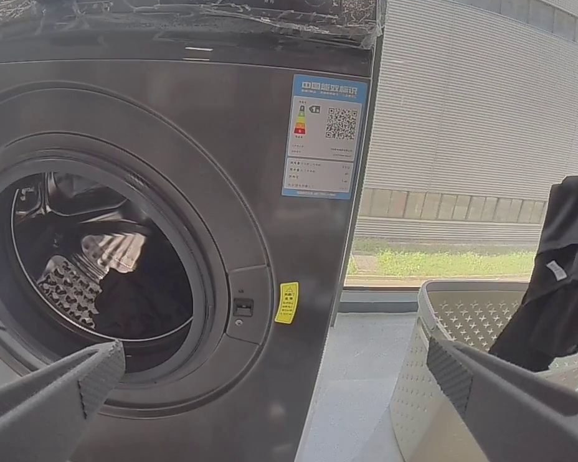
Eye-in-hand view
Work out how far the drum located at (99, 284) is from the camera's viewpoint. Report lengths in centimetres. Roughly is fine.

It's 50 centimetres away.

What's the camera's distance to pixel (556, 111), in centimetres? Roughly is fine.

Its depth is about 92 centimetres.

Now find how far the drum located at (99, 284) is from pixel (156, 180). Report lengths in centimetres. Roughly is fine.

Around 31 centimetres, point to point.

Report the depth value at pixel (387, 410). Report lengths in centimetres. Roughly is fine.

Somewhere near 76 centimetres.

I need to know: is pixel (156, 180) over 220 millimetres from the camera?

yes

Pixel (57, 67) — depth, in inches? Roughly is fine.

The camera is 9 inches from pixel (57, 67).

